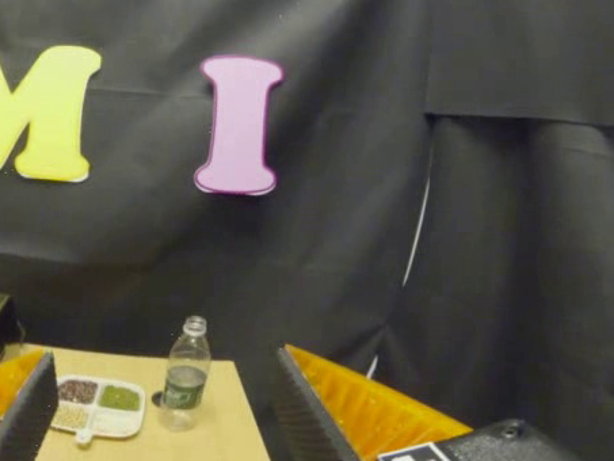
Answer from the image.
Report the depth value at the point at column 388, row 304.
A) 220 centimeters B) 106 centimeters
B
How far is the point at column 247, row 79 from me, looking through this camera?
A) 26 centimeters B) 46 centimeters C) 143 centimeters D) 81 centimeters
D
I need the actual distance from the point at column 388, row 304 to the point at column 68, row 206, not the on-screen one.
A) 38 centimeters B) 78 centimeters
B
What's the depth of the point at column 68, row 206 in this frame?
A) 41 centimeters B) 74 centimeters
B
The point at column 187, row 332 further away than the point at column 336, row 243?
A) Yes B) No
B
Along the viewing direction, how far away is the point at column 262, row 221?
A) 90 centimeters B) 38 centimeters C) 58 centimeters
A
